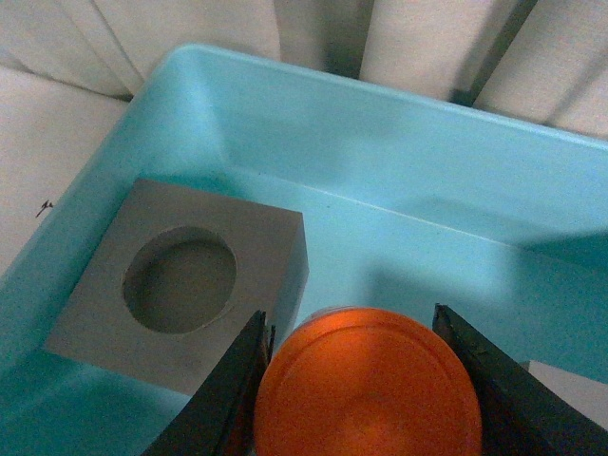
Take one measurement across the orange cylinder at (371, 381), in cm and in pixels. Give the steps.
True size ≈ 4.1 cm
Edge pixels: (261, 381), (470, 381)
Apparent size = 470 - 261 = 209 px
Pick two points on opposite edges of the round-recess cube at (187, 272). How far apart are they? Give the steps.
True size ≈ 8.8 cm
Edge pixels: (153, 383), (212, 193)
Apparent size = sqrt((212 - 153)^2 + (383 - 193)^2) = 199 px
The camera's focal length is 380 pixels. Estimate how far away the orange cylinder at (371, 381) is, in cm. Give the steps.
Depth = focal length * true size / apparent size = 380 * 4.1 / 209 = 7.5 cm
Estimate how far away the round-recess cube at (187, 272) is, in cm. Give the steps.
Depth = focal length * true size / apparent size = 380 * 8.8 / 199 = 16.8 cm
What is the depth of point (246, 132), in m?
0.247
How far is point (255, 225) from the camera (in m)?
0.177
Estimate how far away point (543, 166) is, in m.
0.190
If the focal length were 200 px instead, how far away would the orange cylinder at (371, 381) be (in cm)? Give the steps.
Depth = focal length * true size / apparent size = 200 * 4.1 / 209 = 3.9 cm
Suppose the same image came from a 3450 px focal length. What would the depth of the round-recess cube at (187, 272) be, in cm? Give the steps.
Depth = focal length * true size / apparent size = 3450 * 8.8 / 199 = 152.6 cm
